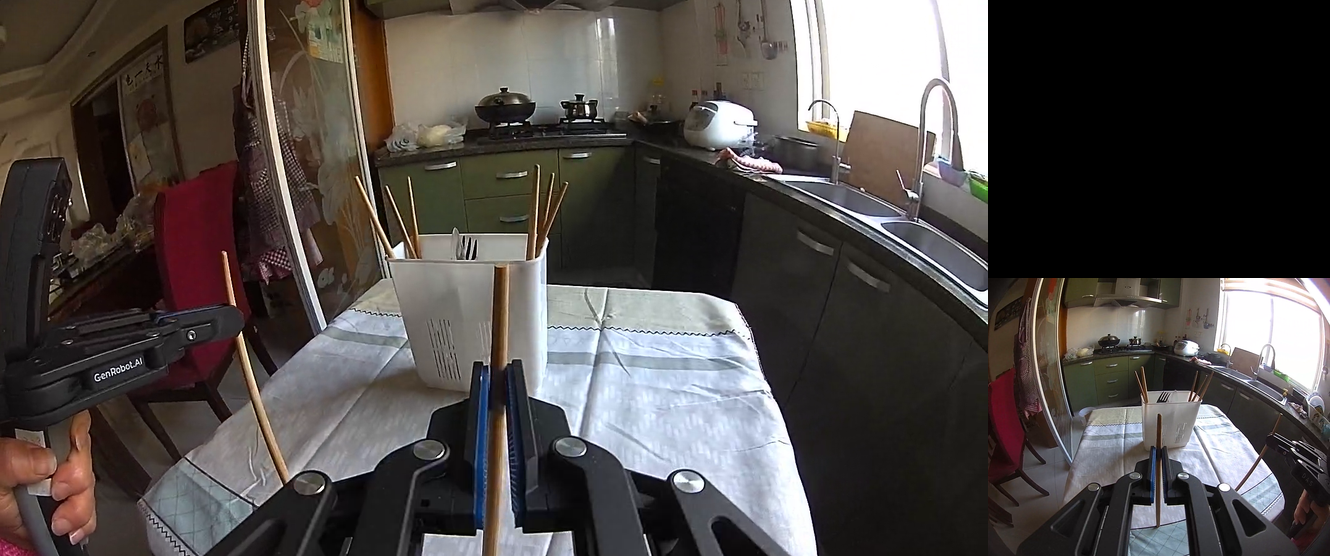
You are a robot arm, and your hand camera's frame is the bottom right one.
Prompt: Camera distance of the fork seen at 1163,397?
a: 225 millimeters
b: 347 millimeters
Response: b

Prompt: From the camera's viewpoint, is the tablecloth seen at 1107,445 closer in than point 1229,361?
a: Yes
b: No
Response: a

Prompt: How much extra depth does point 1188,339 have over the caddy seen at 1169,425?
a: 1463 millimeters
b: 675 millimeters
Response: a

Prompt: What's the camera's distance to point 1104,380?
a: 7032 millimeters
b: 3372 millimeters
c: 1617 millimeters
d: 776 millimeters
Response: c

